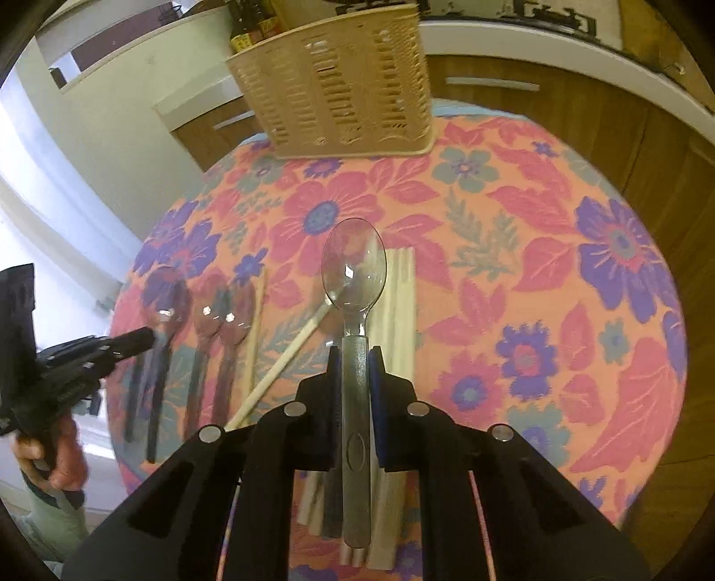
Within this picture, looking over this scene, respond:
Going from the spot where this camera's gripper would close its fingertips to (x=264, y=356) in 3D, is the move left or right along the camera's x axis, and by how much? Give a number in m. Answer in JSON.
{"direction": "left", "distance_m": 0.063}

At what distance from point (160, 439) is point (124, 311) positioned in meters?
0.190

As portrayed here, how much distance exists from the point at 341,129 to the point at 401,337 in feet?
0.672

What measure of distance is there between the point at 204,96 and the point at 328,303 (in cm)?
54.9

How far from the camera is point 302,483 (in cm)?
12.8

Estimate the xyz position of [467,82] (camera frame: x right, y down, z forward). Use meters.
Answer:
(0.167, -0.313, 0.299)

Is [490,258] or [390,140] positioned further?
[390,140]

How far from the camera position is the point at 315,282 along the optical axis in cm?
19.4

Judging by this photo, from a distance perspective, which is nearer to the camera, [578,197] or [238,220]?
[578,197]

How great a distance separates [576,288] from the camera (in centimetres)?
13.8

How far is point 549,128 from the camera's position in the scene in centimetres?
31.0

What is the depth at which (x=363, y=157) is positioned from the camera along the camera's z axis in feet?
0.838

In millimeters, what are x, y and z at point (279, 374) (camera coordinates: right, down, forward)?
(-49, 54, 167)

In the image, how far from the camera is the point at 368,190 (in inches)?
8.96

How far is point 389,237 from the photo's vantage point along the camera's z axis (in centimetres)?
19.7

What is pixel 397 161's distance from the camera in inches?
9.45

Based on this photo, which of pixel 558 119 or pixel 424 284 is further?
pixel 558 119

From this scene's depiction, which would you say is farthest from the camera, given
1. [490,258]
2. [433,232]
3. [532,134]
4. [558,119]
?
[558,119]

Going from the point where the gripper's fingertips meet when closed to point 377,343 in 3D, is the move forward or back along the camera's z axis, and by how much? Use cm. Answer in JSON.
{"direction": "forward", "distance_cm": 2.8}

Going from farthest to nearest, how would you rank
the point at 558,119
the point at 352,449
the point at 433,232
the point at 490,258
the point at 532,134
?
1. the point at 558,119
2. the point at 532,134
3. the point at 433,232
4. the point at 490,258
5. the point at 352,449

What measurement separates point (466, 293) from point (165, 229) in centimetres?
37.9

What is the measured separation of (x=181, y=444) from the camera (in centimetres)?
15.6

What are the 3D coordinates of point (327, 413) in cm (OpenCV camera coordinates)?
(-0.9, 3.7, 7.8)

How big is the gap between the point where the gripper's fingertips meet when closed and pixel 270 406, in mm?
72

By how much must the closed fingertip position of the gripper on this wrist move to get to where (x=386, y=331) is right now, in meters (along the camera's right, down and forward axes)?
(0.017, -0.012, 0.031)

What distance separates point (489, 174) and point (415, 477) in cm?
23.4

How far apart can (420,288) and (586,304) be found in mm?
115
